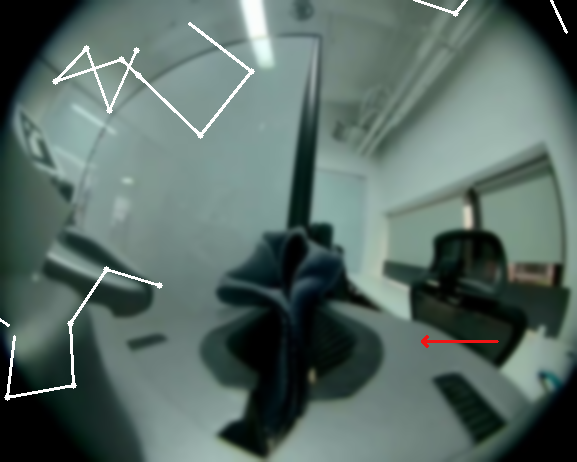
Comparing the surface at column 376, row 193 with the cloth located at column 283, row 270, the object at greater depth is the surface at column 376, row 193.
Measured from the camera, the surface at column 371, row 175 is 2.1 metres away.
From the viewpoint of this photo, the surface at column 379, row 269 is 2.0 metres away.
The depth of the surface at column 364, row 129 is 1.8 metres.
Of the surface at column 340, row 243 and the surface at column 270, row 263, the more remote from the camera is the surface at column 340, row 243.
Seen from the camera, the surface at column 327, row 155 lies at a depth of 2.2 metres.
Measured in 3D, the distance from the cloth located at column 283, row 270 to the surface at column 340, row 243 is 2.1 metres.
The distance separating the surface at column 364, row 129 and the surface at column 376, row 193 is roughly 1.1 metres.
